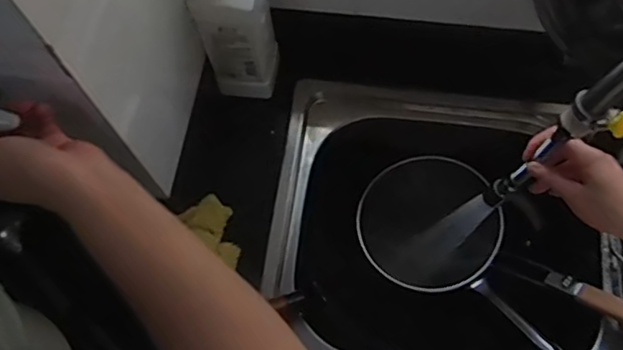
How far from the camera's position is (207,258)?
43.0 cm

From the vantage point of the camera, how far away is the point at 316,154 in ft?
2.70

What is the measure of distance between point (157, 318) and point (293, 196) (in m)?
0.39

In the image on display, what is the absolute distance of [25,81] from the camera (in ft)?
1.55

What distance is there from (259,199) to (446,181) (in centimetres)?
30.0

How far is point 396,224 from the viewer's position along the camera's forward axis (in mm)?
887

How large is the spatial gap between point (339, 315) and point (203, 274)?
34.7 cm

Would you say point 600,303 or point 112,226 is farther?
point 600,303

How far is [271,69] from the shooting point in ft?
2.54

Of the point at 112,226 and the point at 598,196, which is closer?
the point at 112,226

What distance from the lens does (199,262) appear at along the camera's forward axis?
42.7cm

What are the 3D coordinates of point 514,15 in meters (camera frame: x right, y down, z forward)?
(0.249, -0.196, 0.702)

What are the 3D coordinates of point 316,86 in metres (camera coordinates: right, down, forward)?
(0.007, -0.125, 0.814)

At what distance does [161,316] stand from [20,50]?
23.2cm

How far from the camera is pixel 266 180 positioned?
80.9 cm

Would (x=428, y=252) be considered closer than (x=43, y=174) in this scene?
No

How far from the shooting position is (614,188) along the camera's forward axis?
0.51 m

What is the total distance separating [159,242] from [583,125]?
0.36 meters

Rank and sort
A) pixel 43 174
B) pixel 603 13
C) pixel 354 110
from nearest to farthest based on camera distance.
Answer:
pixel 43 174, pixel 603 13, pixel 354 110

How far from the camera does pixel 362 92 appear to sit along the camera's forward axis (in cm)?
82.3

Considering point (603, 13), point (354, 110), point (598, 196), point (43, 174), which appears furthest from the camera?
point (354, 110)

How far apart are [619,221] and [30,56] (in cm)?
51.3

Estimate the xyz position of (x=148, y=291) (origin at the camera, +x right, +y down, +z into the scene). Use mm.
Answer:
(-115, 82, 412)
